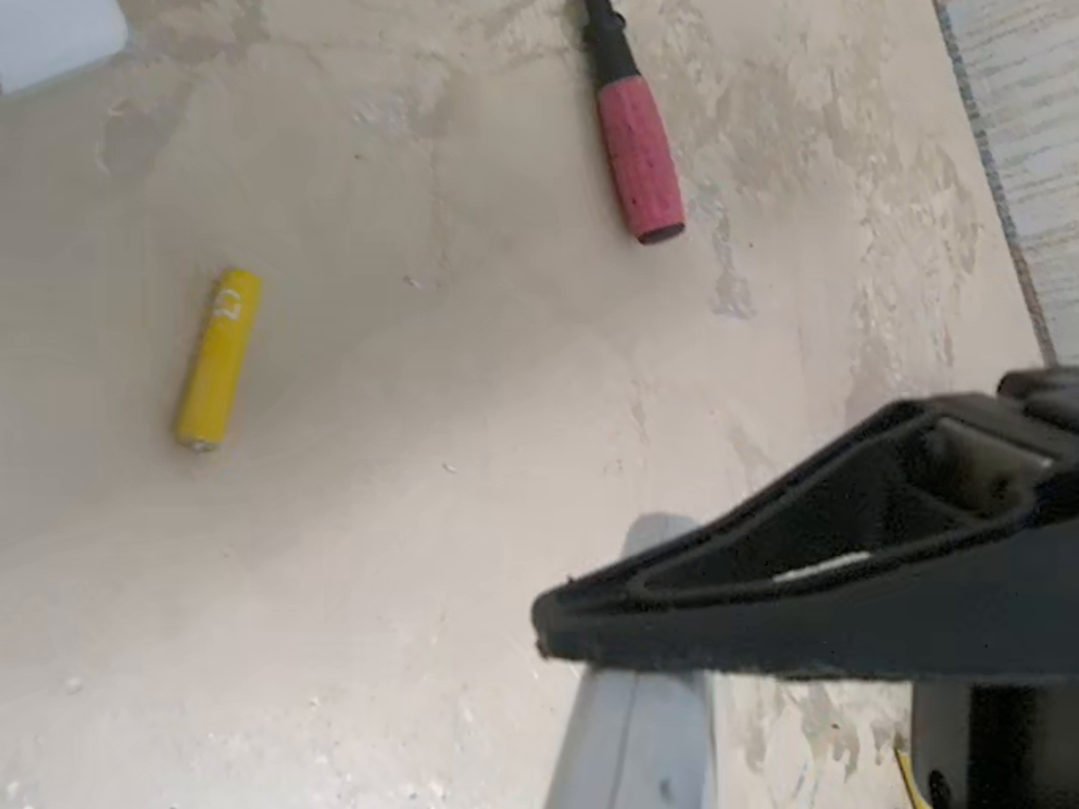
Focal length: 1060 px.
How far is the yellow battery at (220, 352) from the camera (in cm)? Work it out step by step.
True span ≈ 4.4 cm
Edges: (195, 448), (243, 270)
Span in pixels = √((243 - 195)² + (448 - 270)²) = 184 px
Distance = focal length × true span / span in pixels = 1060 × 4.4 / 184 = 25.3 cm
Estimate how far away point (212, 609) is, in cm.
25.7
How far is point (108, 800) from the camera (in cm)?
23.3
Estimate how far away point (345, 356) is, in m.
0.30
